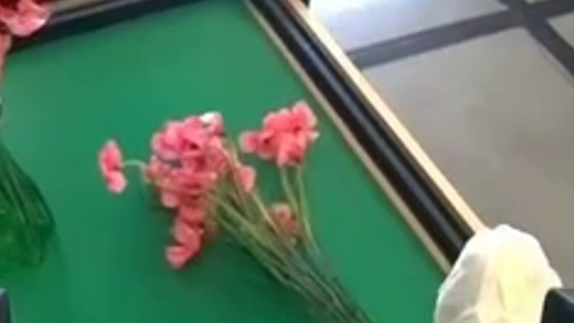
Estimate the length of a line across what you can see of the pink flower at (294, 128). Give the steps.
Actual size ≈ 4.9 cm
Endpoints: (264, 156), (312, 113)
Size in the image = √((312 − 264)² + (156 − 113)²) = 64 px
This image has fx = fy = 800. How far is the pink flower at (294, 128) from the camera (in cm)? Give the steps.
Depth = focal length × actual size / size in the image = 800 × 4.9 / 64 = 61.3 cm
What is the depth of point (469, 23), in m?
2.029
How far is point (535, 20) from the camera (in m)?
2.036
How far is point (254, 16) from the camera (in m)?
0.714
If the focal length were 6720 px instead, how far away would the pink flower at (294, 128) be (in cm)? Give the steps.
Depth = focal length × actual size / size in the image = 6720 × 4.9 / 64 = 514.5 cm
